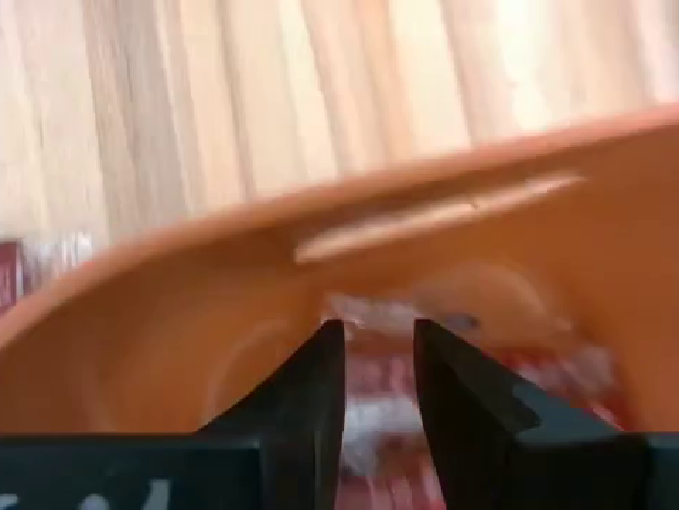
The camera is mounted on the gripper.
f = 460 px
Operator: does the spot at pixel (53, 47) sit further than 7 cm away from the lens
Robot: yes
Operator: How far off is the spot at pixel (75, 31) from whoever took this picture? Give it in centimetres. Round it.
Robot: The depth is 17 cm.
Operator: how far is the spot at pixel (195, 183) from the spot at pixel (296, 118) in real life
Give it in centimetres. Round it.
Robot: Roughly 5 cm in a straight line.
